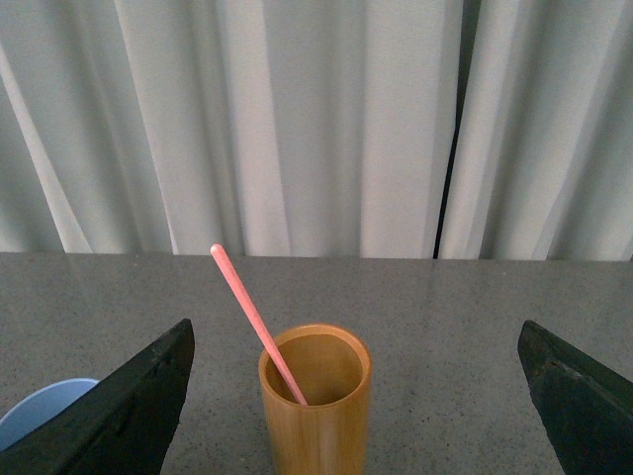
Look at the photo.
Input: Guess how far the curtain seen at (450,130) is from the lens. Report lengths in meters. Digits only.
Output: 0.545
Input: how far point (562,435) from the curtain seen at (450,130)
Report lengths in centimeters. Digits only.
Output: 51.9
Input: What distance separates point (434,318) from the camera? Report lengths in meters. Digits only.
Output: 0.514
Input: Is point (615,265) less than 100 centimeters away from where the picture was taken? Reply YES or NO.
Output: YES
